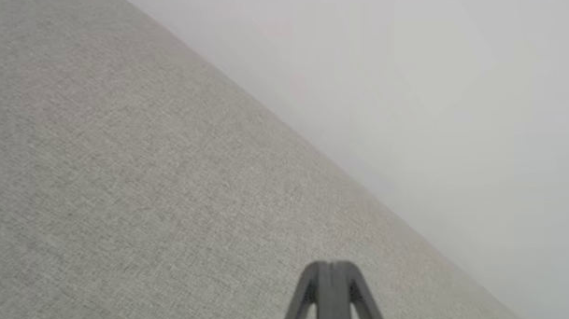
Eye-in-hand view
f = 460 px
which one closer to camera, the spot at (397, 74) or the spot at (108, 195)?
The spot at (108, 195) is in front.
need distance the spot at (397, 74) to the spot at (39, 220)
It's about 46.7 cm.
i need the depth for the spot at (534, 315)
The camera is 70.7 cm from the spot at (534, 315).
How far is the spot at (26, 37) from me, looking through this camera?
About 32.2 cm from the camera.
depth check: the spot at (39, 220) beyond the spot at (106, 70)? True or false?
false
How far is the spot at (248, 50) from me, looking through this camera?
61.3 cm or so.
